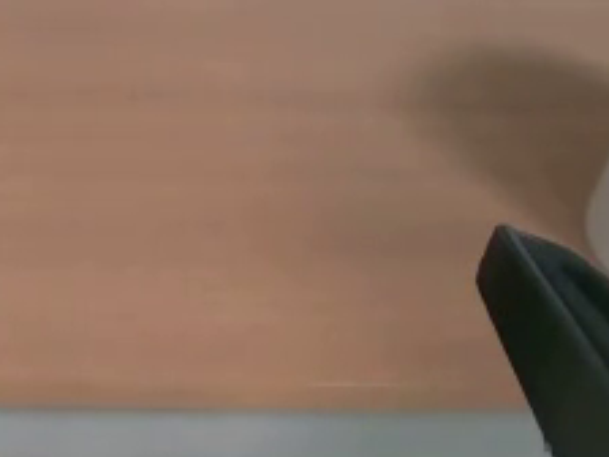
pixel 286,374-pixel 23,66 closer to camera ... pixel 286,374
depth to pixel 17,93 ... 58 centimeters
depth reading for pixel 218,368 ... 42 centimeters
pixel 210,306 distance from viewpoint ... 45 centimeters
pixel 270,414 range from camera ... 42 centimeters
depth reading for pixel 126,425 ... 42 centimeters
